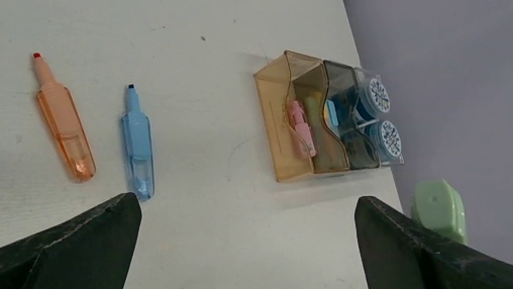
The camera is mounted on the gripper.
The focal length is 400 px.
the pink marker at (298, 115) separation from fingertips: 421 mm
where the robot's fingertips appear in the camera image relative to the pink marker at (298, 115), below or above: below
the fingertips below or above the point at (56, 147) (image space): below
